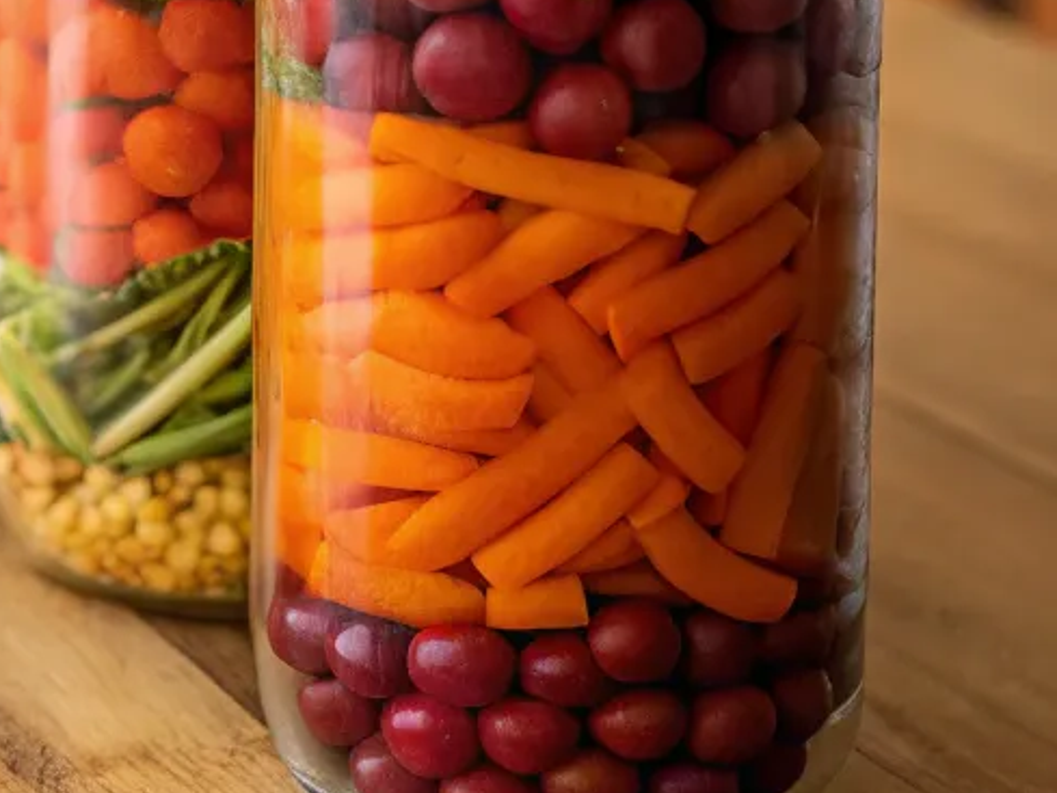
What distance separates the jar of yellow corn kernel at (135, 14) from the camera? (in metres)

0.760m

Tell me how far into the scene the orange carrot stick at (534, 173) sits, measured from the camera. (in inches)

26.5in

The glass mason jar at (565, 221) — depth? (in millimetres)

674mm

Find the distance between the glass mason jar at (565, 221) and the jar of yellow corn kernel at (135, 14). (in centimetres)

10.6cm

